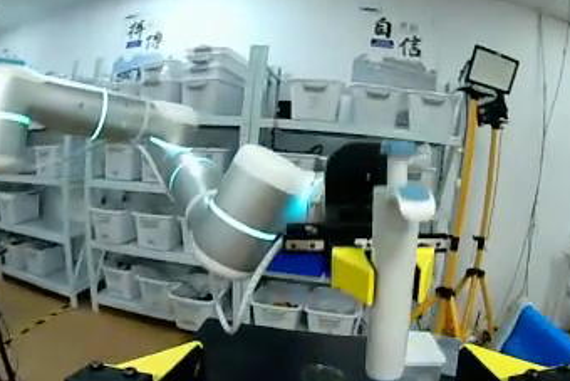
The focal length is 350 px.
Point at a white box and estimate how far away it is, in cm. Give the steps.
Pixel: (314, 99)
Endpoints: (290, 99), (339, 99)
Size in the image = 339 − 290 = 49 px
True size ≈ 26.4 cm
Depth = focal length × true size / size in the image = 350 × 26.4 / 49 = 188.6 cm
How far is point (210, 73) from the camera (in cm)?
182.2
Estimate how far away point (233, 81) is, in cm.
199.2
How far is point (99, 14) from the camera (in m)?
2.26
